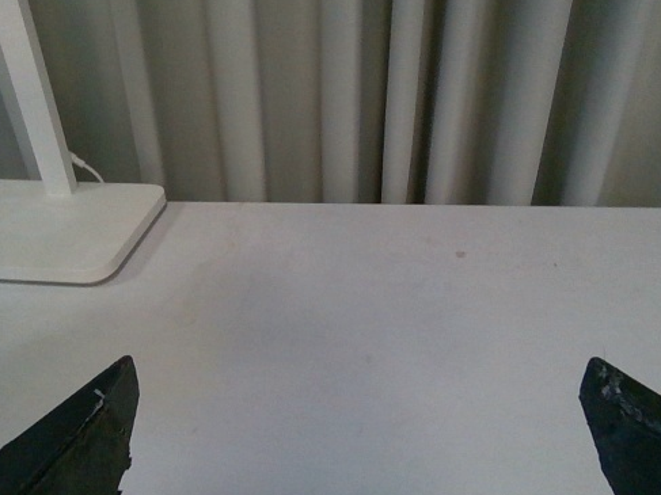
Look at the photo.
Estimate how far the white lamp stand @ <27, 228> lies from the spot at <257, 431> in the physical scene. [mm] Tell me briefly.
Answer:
The distance is about 315 millimetres.
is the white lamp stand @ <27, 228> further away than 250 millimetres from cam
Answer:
yes
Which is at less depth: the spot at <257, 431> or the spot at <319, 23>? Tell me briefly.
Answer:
The spot at <257, 431>, I think.
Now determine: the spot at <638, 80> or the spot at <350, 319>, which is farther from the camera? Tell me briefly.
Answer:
The spot at <638, 80> is the farther one.
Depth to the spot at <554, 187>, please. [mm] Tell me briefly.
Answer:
I'd say 569 millimetres.
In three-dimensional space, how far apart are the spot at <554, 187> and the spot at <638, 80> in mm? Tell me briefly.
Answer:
I'd say 124 millimetres.
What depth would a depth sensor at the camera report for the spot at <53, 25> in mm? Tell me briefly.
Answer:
That's 527 millimetres.
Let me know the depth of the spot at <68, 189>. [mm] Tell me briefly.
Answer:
527 millimetres.
